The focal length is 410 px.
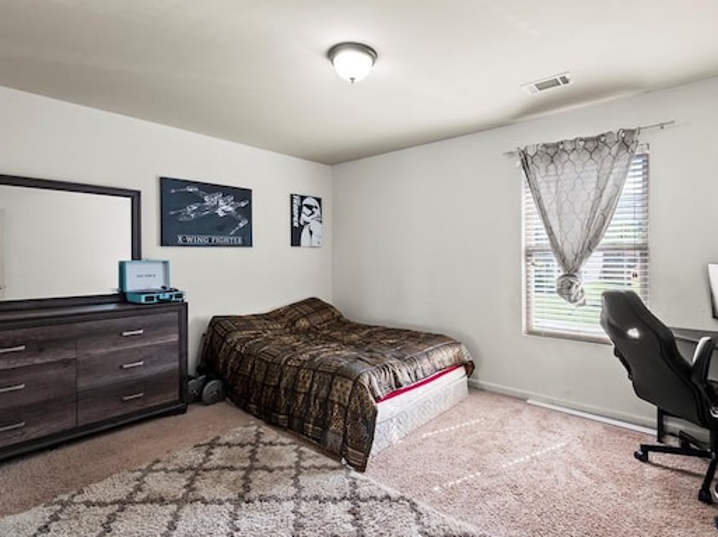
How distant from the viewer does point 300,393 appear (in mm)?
2855

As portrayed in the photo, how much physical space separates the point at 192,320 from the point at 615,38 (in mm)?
3762

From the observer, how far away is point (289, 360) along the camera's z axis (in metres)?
3.06

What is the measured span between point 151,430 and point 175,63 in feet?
8.13

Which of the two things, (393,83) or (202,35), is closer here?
(202,35)

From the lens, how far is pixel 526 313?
3.57 meters

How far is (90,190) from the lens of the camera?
10.3 feet

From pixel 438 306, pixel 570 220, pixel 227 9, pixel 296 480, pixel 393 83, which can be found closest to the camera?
pixel 227 9

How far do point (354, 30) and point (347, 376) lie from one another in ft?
6.63

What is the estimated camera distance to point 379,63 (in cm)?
245

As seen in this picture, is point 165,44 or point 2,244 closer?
point 165,44

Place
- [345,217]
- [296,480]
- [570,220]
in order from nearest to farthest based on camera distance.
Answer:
[296,480] < [570,220] < [345,217]

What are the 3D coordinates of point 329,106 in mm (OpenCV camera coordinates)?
(-224, -1249, 3124)

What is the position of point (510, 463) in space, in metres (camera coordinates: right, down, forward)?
(0.92, 1.18, 2.47)

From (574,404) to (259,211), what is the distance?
3.42 meters

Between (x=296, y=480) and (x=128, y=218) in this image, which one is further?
(x=128, y=218)

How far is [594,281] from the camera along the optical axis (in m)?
3.19

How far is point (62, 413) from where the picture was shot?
2.61 metres

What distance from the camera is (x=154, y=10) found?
193 centimetres

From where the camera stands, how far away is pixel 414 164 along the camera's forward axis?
168 inches

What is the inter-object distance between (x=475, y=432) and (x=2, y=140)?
3.84m

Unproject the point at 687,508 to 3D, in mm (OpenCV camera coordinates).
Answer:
(1620, 1179, 2012)

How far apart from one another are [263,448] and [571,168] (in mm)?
3085
